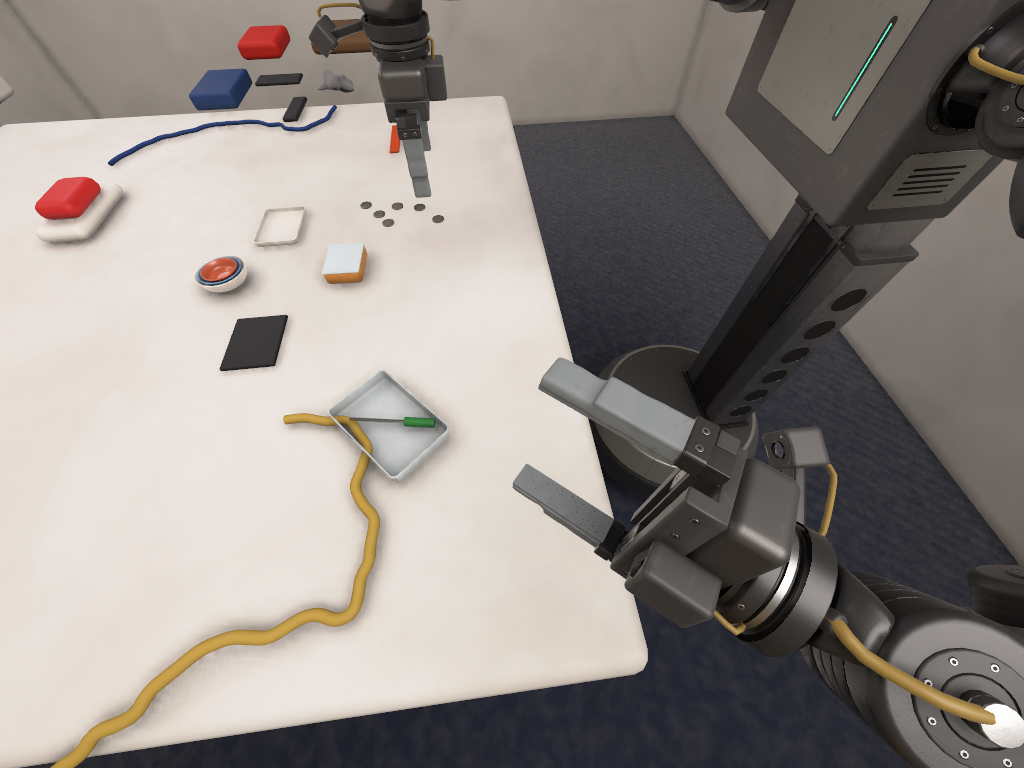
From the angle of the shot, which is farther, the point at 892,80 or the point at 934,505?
the point at 934,505

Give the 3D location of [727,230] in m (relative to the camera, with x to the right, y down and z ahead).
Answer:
(1.214, -0.864, 2.205)

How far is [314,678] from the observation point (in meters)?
0.479

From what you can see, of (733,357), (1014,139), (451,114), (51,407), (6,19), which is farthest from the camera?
(6,19)

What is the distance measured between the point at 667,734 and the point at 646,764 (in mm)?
87

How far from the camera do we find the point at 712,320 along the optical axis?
1831mm

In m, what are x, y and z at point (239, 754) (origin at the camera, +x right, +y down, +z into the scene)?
(-0.704, 0.957, 1.011)

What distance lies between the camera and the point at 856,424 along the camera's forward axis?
1526mm

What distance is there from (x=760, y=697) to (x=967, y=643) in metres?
1.272

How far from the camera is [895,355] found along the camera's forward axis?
1559mm

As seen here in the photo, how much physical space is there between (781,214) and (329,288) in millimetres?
2280

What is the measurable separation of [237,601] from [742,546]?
629 mm

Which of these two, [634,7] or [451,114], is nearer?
[451,114]

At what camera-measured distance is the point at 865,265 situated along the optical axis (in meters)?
0.711

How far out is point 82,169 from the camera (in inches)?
44.87

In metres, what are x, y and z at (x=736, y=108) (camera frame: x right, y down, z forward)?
(0.400, -0.490, 0.697)

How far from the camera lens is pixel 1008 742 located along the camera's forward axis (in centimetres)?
14.6

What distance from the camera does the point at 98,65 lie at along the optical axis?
237.4cm

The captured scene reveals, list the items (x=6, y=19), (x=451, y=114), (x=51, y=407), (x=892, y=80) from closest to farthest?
(x=892, y=80)
(x=51, y=407)
(x=451, y=114)
(x=6, y=19)

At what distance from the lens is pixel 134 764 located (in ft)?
3.287

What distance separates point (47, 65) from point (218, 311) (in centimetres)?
309.8

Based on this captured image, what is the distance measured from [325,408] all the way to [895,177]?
2.888 ft

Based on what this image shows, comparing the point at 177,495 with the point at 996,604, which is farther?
the point at 177,495
